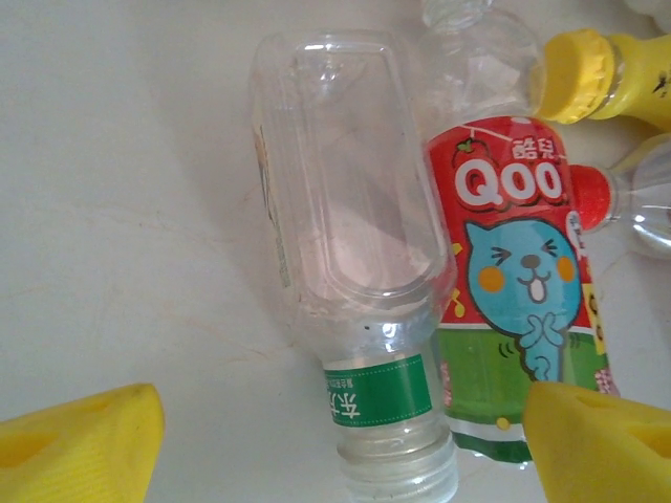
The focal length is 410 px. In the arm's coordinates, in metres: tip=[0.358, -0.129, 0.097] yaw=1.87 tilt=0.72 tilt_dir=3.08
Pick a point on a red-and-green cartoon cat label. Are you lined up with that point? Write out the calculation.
Red-and-green cartoon cat label: pixel (519, 304)
Spot straight below the gripper: (284, 377)
Error right in the picture ≈ 0.071 m
Error up in the picture ≈ 0.026 m
Picture right, in the arm's axes = (cos(yaw), sin(yaw)) = (cos(1.87), sin(1.87)) = (-0.295, 0.956)
Picture up, in the arm's axes = (-sin(yaw), cos(yaw)) = (-0.956, -0.295)
Move = error right * picture right + error up * picture up = 0.071 * (-0.295, 0.956) + 0.026 * (-0.956, -0.295) = (-0.046, 0.060) m
Target = tip + move = (0.358, -0.129) + (-0.046, 0.060) = (0.312, -0.069) m
Length of the move = sqrt((-0.046)^2 + 0.060^2) = 0.076 m
Lined up (within 0.02 m)? 0.076 >= 0.02, so no
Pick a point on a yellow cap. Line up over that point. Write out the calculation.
Yellow cap: pixel (608, 73)
Spot straight below the gripper: (284, 377)
Error right in the picture ≈ 0.144 m
Error up in the picture ≈ 0.138 m
Picture right, in the arm's axes = (cos(yaw), sin(yaw)) = (cos(1.87), sin(1.87)) = (-0.295, 0.956)
Picture up, in the arm's axes = (-sin(yaw), cos(yaw)) = (-0.956, -0.295)
Move = error right * picture right + error up * picture up = 0.144 * (-0.295, 0.956) + 0.138 * (-0.956, -0.295) = (-0.174, 0.097) m
Target = tip + move = (0.358, -0.129) + (-0.174, 0.097) = (0.184, -0.032) m
Length of the move = sqrt((-0.174)^2 + 0.097^2) = 0.199 m
Lined up already (within 0.02 m)? 0.199 >= 0.02, so no
